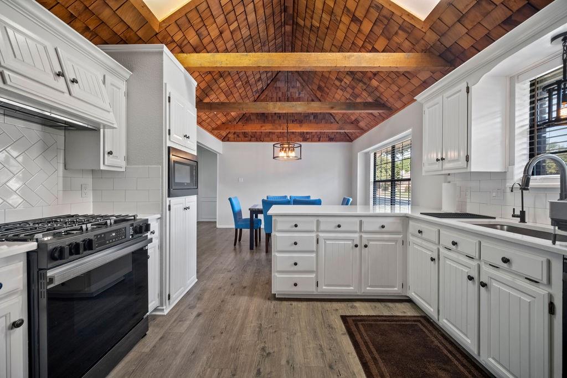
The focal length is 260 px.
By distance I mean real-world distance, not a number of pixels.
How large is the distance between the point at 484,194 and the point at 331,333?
1802 millimetres

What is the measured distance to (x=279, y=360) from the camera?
172 centimetres

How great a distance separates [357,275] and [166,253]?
5.92 feet

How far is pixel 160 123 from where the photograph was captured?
2312 millimetres

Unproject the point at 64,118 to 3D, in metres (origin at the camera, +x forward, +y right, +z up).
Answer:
(1.69, -1.42, 0.46)

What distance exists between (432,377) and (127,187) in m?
2.68

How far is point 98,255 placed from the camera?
1.46 m

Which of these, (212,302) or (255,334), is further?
(212,302)

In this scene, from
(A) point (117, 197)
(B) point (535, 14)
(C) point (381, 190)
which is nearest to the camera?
(B) point (535, 14)

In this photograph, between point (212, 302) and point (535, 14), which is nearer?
point (535, 14)

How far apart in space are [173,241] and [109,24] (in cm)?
191

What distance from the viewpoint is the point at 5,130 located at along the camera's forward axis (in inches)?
66.2

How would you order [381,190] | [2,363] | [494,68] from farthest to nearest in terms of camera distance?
[381,190] > [494,68] > [2,363]

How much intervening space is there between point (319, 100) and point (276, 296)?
492 centimetres

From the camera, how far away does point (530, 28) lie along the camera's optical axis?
1.58m

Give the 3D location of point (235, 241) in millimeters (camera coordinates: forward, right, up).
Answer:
(5059, -941, -1021)

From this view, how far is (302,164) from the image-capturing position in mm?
7473

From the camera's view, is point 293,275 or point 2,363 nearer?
point 2,363

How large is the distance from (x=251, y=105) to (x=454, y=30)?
10.7 ft

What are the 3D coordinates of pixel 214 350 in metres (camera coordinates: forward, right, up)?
(1.83, -0.48, -1.13)

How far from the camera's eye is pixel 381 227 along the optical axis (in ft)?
8.34

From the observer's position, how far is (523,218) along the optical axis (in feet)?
5.93

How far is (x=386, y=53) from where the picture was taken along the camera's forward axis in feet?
9.01
